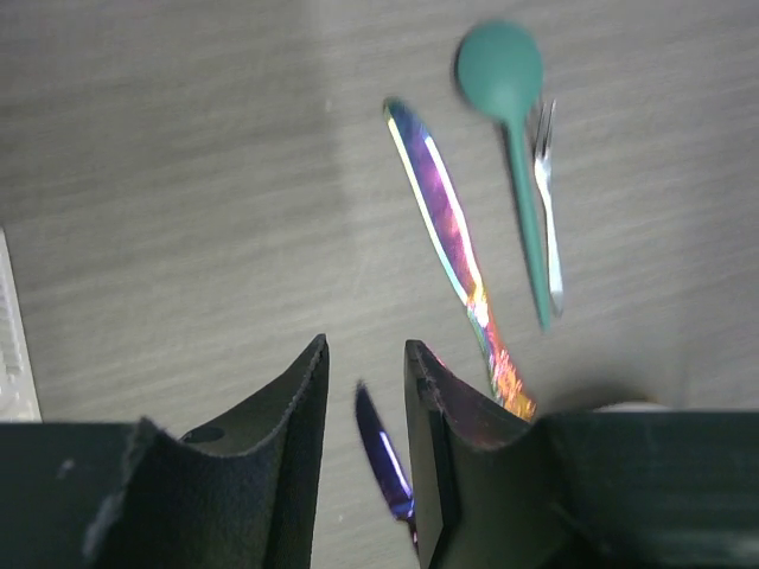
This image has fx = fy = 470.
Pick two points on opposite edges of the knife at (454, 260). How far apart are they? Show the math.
True size ≈ 1.9 cm
Endpoints: (443, 265), (474, 253)
Apparent size = √((474 − 443)² + (265 − 253)²) = 33 px
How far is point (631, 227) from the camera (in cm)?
27.9
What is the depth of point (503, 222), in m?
0.262
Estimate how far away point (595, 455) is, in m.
0.032
